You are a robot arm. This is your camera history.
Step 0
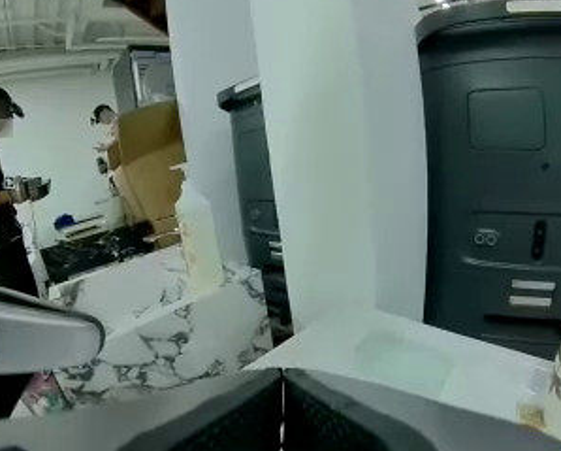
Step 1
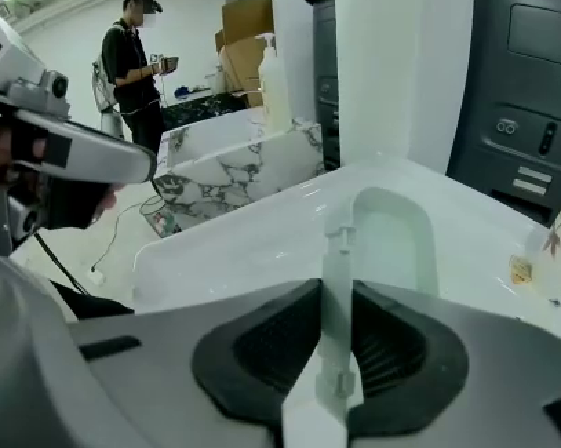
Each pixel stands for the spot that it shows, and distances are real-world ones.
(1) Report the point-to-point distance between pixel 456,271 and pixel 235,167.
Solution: Measured point to point, pixel 456,271 and pixel 235,167 are 0.50 meters apart.
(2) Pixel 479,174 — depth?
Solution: The camera is separated from pixel 479,174 by 0.41 meters.
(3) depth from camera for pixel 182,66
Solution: The picture puts pixel 182,66 at a depth of 2.62 meters.
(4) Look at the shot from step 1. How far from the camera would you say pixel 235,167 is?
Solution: From where the picture was taken, pixel 235,167 is about 0.52 meters away.
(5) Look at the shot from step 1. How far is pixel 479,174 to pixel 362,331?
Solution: The 3D distance between pixel 479,174 and pixel 362,331 comes to 0.63 meters.
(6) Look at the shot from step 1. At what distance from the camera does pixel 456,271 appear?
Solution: Judging by eye, pixel 456,271 is 0.19 meters from the camera.
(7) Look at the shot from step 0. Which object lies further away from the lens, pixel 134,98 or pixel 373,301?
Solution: For pixel 134,98 versus pixel 373,301, the deeper object is pixel 134,98.
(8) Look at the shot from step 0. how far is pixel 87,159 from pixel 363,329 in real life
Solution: The segment joining pixel 363,329 and pixel 87,159 has a length of 3.85 meters.
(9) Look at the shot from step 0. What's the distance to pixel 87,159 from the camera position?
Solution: Seen from the camera, pixel 87,159 lies at a depth of 3.13 meters.
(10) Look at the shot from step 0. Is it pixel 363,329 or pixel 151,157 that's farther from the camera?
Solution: Of pixel 363,329 and pixel 151,157, the one farther from the camera is pixel 151,157.
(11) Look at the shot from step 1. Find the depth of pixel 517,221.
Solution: Looking through the camera, pixel 517,221 is about 0.17 meters away.
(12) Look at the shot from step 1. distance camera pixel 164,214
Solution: Along the camera's viewing axis, pixel 164,214 is 1.52 meters out.
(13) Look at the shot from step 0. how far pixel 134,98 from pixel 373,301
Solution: The direct distance between pixel 134,98 and pixel 373,301 works out to 2.05 meters.
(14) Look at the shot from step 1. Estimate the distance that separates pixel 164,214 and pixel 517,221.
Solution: Going straight from pixel 164,214 to pixel 517,221 covers 1.79 meters.
